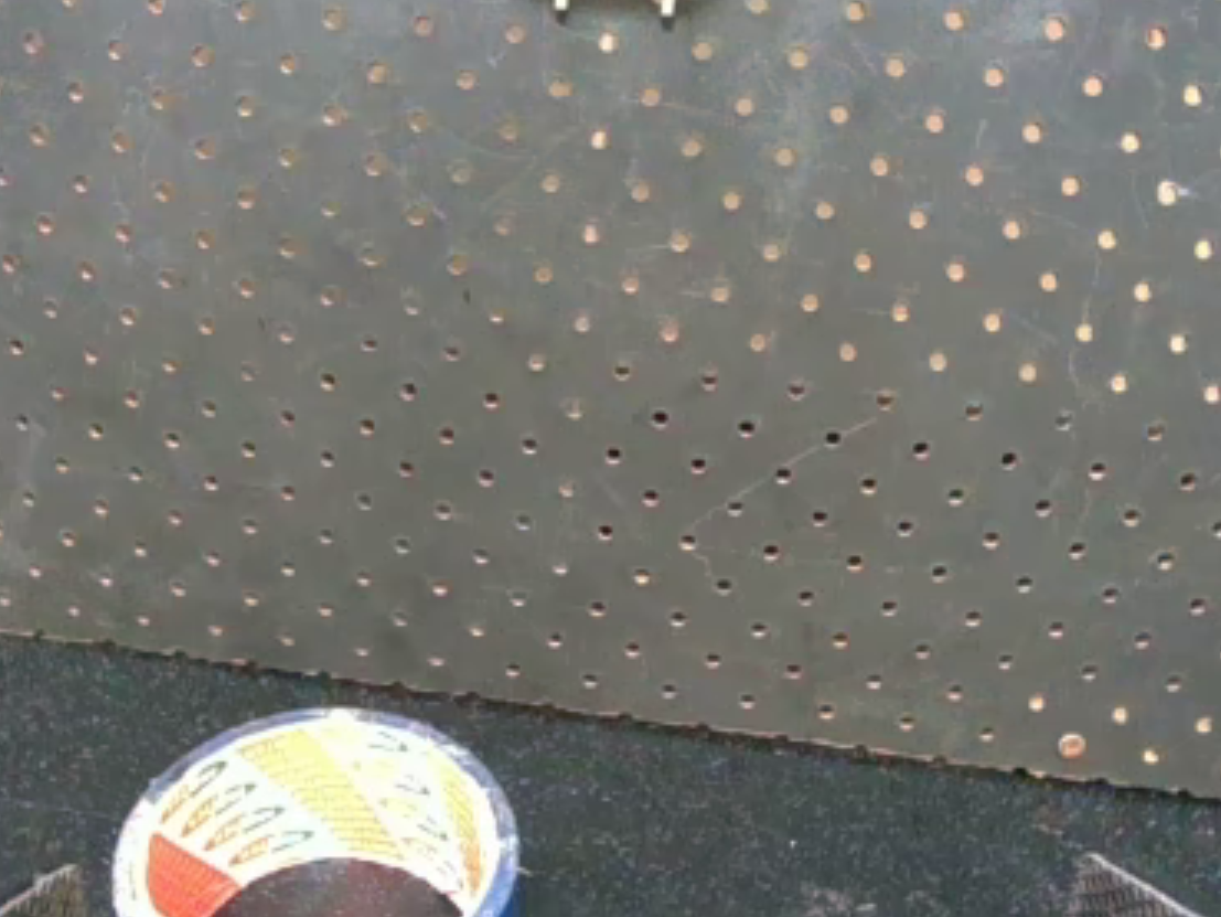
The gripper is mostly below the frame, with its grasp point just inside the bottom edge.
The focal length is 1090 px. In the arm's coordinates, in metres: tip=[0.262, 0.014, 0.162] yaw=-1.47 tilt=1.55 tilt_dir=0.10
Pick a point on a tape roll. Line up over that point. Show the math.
Tape roll: at (325, 819)
Spot straight below the gripper: below the image
Error right in the image ≈ -0.063 m
Error up in the image ≈ 0.150 m
Image right, in the arm's axes = (cos(yaw), sin(yaw)) = (cos(-1.47), sin(-1.47)) = (0.101, -0.995)
Image up, in the arm's axes = (-sin(yaw), cos(yaw)) = (0.995, 0.101)
Move = error right · image right + error up · image up = -0.063 · (0.101, -0.995) + 0.150 · (0.995, 0.101) = (0.143, 0.078) m
New position = tip + move = (0.262, 0.014) + (0.143, 0.078) = (0.405, 0.092) m
Distance to move = √(0.143² + 0.078²) = 0.163 m
Lined up to begin with (within 0.02 m)? 0.163 ≥ 0.02, so no
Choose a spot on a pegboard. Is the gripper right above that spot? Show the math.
Pegboard: at (934, 355)
Spot straight below the gripper: below the image
Error right in the image ≈ 0.097 m
Error up in the image ≈ 0.221 m
Image right, in the arm's axes = (cos(yaw), sin(yaw)) = (cos(-1.47), sin(-1.47)) = (0.101, -0.995)
Image up, in the arm's axes = (-sin(yaw), cos(yaw)) = (0.995, 0.101)
Move = error right · image right + error up · image up = 0.097 · (0.101, -0.995) + 0.221 · (0.995, 0.101) = (0.230, -0.074) m
New position = tip + move = (0.262, 0.014) + (0.230, -0.074) = (0.492, -0.060) m
Distance to move = √(0.230² + (-0.074)²) = 0.242 m
Lined up (within 0.02 m)? 0.242 ≥ 0.02, so no
